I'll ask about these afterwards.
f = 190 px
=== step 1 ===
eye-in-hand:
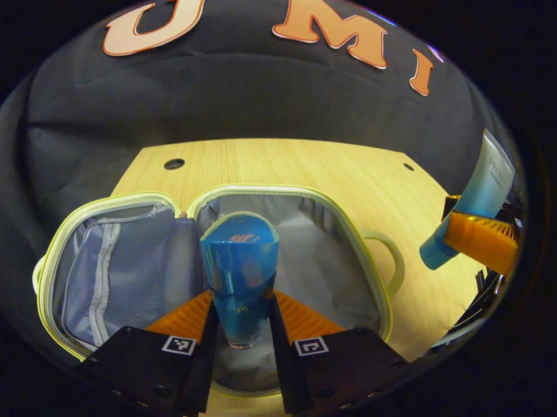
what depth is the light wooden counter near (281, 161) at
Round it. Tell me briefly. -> Depth: 50 cm.
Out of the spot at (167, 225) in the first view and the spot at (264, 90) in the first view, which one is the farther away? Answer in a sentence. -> The farther one is the spot at (264, 90) in the first view.
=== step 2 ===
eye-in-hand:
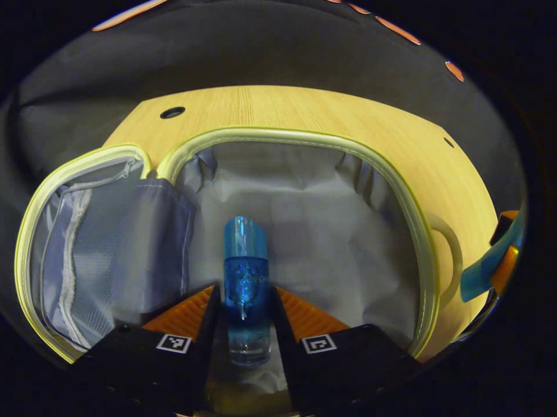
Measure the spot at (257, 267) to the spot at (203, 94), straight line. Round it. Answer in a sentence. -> I get 46 cm.
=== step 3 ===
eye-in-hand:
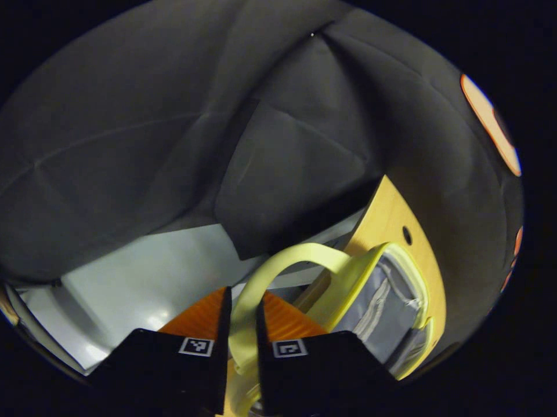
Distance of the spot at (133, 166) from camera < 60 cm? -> yes
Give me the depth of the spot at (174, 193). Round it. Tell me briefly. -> About 52 cm.
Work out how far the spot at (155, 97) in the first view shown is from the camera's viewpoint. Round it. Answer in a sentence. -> The camera is 32 cm from the spot at (155, 97) in the first view shown.
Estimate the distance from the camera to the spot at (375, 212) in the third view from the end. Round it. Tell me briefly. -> Close to 41 cm.
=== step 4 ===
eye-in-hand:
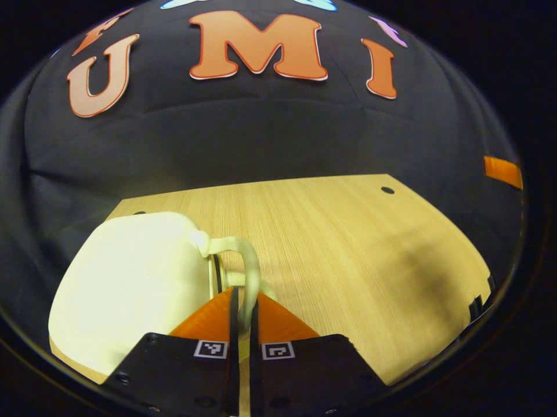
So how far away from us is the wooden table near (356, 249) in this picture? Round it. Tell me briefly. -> Approximately 40 cm.
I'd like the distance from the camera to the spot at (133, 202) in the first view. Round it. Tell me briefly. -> Looks like 24 cm.
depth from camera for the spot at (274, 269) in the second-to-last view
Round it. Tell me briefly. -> 14 cm or so.
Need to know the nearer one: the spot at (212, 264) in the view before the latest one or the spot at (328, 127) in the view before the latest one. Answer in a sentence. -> That would be the spot at (328, 127) in the view before the latest one.
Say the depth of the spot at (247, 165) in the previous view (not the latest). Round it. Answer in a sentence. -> I'd say 60 cm.
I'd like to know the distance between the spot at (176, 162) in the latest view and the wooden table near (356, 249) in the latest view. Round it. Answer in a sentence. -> They're about 58 cm apart.
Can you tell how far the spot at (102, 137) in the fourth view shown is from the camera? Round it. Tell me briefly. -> 35 cm.
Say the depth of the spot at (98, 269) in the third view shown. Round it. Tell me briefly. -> Looks like 44 cm.
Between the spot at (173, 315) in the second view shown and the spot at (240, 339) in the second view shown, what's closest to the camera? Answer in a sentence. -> That would be the spot at (173, 315) in the second view shown.
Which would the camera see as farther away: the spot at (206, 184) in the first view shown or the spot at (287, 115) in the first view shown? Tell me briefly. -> the spot at (287, 115) in the first view shown
